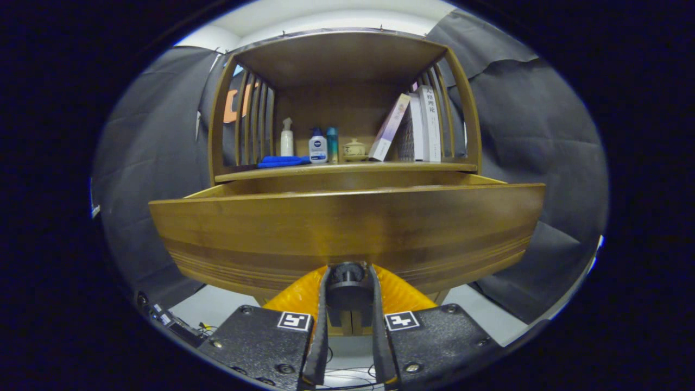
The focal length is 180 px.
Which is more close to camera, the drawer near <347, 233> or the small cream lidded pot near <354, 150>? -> The drawer.
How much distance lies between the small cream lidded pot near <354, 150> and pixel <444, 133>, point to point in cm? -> 27.9 cm.
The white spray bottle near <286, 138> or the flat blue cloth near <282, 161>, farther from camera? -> The white spray bottle.
